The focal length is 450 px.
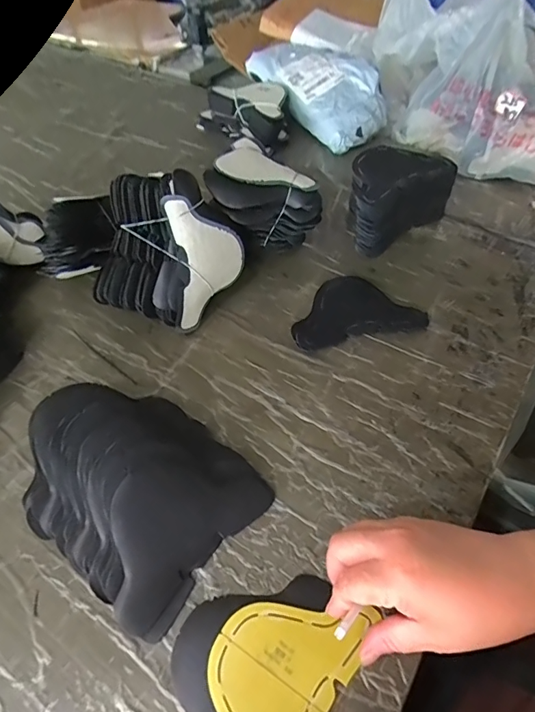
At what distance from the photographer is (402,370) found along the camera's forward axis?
443mm

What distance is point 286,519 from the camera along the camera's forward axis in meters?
0.362

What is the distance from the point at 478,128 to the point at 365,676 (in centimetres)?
60.1

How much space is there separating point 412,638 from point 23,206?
2.256 ft

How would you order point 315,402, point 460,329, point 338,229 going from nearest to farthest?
point 315,402, point 460,329, point 338,229

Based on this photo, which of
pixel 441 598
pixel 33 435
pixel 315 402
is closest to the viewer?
pixel 441 598

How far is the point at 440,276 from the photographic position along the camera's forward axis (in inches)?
20.60

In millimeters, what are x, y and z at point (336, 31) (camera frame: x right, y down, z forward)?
(119, -558, 773)

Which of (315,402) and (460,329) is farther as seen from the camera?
(460,329)

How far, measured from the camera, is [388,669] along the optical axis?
296 millimetres

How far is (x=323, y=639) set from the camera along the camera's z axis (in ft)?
1.004

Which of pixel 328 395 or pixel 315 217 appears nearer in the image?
pixel 328 395

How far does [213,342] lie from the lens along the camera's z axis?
479 millimetres

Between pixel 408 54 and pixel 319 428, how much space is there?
1.691 ft

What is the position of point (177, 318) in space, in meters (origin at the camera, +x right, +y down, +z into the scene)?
(-0.094, -0.039, 0.470)

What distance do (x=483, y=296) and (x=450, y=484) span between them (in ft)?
0.766

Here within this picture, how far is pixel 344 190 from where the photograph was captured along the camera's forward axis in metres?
0.622

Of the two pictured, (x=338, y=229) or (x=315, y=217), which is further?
(x=338, y=229)

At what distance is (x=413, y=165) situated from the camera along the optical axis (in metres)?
0.525

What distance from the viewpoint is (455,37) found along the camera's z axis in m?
0.525

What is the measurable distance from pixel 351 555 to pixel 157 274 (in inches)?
13.18

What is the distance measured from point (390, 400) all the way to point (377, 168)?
0.924ft

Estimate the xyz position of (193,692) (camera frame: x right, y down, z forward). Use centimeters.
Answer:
(-4.8, 22.1, 29.6)
